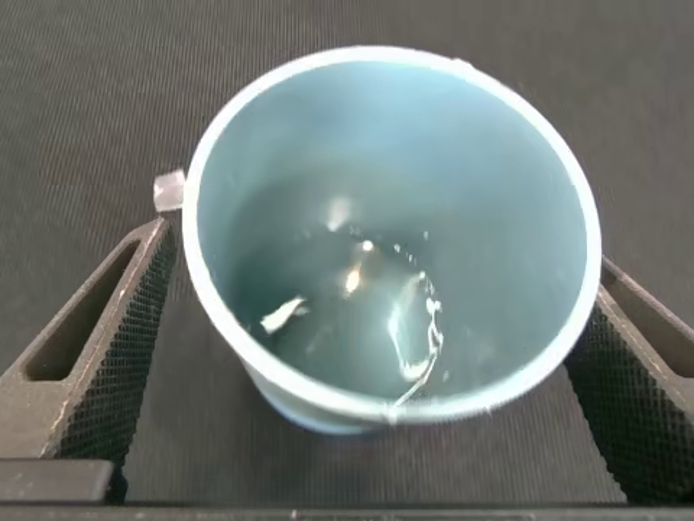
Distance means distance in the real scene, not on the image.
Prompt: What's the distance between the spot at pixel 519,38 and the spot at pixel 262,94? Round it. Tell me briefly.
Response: approx 20 centimetres

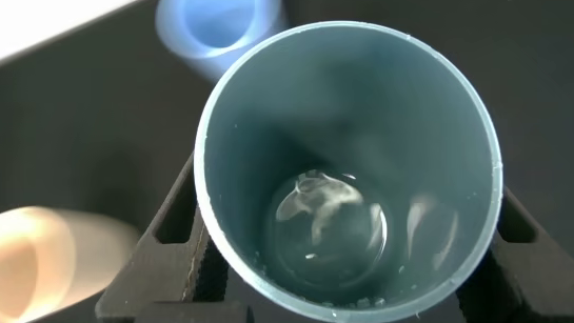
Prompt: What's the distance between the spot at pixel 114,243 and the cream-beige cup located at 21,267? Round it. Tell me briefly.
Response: approx 7 centimetres

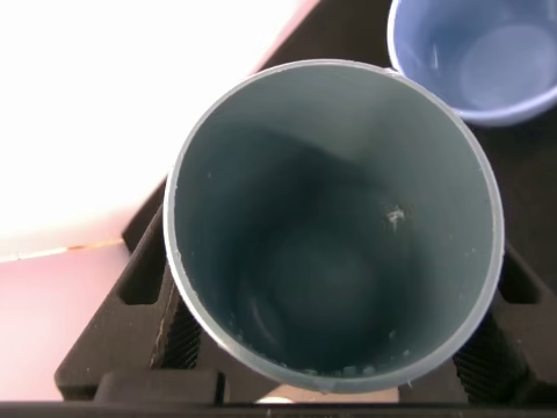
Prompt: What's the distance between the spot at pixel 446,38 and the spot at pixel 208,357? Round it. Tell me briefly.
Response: approx 35 centimetres

